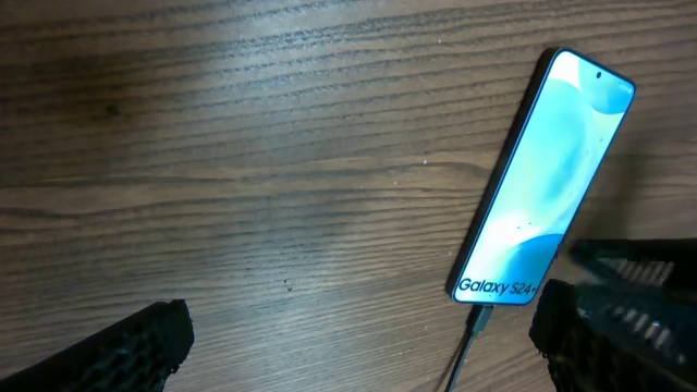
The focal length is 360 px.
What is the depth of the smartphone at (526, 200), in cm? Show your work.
Real span ~ 15.6 cm
Edge pixels: (476, 302), (595, 62)
Span in pixels = sqrt((595 - 476)**2 + (302 - 62)**2) = 268 px
Distance from the camera = focal length * real span / span in pixels = 360 * 15.6 / 268 = 21.0 cm
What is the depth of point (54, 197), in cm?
13.2
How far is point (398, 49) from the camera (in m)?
0.16
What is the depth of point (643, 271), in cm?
23.2
